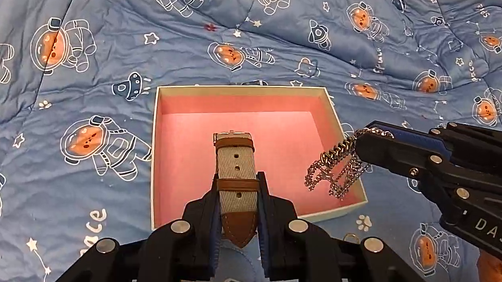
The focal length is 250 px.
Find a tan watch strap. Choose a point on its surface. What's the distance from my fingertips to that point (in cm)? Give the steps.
Where the fingertips would meet: pixel (240, 180), depth ≈ 13.1 cm
Tan watch strap: pixel (237, 185), depth ≈ 9.9 cm
Ahead = object depth − fingertip depth = 9.9 − 13.1 = -3.2 cm
Right of the fingertips ≈ -0.1 cm
Down from the fingertips ≈ -0.6 cm
Distance = √(ahead² + right² + down²) = √((-3.2)² + (-0.1)² + (-0.6)²) = 3.3 cm
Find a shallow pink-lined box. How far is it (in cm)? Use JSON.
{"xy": [291, 123], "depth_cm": 31.1}
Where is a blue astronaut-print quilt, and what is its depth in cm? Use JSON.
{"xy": [57, 40], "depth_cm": 27.0}
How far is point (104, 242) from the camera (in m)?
0.066
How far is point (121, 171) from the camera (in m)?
0.236
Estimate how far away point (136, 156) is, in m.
0.253
